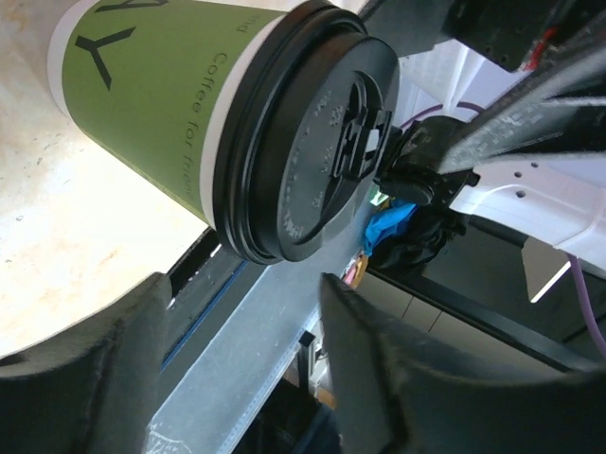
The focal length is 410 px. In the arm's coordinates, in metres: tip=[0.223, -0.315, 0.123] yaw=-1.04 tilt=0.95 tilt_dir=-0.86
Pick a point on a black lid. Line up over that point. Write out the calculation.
Black lid: pixel (314, 99)
Where the gripper would land: (59, 177)
Offset right in the picture ≈ 0.018 m
Offset up in the picture ≈ 0.065 m
Picture right, in the arm's axes = (cos(yaw), sin(yaw)) = (cos(-1.04), sin(-1.04)) = (0.506, -0.862)
Picture up, in the arm's axes = (-sin(yaw), cos(yaw)) = (0.862, 0.506)
Move = offset right × picture right + offset up × picture up = 0.018 × (0.506, -0.862) + 0.065 × (0.862, 0.506) = (0.065, 0.017) m
New position = tip + move = (0.223, -0.315) + (0.065, 0.017) = (0.288, -0.298) m
Distance to move = √(0.065² + 0.017²) = 0.067 m
Lined up before the move (within 0.02 m)? 0.067 ≥ 0.02, so no
